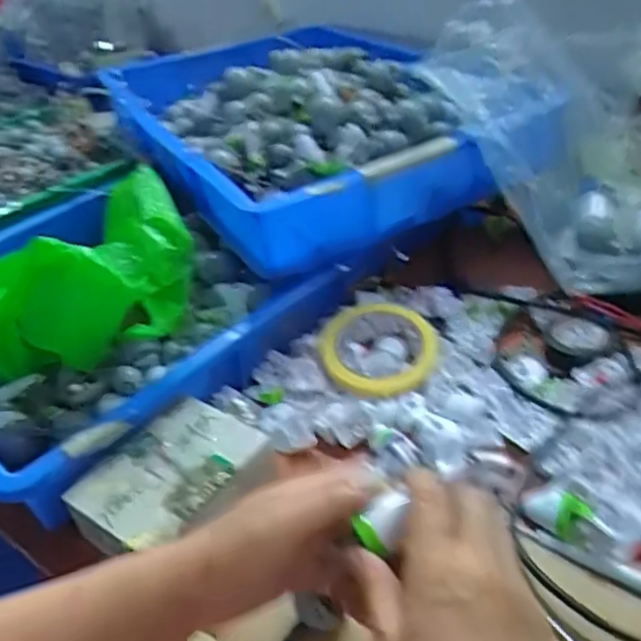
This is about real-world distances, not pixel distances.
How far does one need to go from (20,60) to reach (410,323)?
1180 mm

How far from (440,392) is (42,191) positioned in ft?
1.80

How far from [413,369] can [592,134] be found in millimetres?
351

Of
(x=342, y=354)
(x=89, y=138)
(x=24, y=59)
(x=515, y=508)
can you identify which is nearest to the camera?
(x=515, y=508)

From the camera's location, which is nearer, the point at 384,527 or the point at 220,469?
the point at 384,527

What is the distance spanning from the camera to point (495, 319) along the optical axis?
0.63 m

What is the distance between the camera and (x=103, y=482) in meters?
0.47

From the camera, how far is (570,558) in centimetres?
43.5

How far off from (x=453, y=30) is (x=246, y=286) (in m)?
0.33

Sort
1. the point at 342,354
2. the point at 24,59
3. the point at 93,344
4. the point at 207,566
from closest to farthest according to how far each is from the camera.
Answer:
1. the point at 207,566
2. the point at 93,344
3. the point at 342,354
4. the point at 24,59

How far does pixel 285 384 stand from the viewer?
57.5 cm

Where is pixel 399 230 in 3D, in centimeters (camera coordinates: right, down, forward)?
(7.5, -8.6, 63.3)

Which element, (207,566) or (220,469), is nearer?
(207,566)

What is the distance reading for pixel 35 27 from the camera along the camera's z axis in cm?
134.6

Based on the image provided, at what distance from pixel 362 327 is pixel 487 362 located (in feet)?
0.39

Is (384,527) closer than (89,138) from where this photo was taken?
Yes

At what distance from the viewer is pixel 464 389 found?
55.2cm

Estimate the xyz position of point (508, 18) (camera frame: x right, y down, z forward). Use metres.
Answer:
(0.197, -0.316, 0.697)

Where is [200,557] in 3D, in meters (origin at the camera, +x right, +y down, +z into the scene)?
(-0.061, 0.120, 0.338)

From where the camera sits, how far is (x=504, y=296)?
0.64m

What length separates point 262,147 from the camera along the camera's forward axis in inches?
27.39

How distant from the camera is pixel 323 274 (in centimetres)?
59.5

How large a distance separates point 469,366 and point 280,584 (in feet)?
0.91
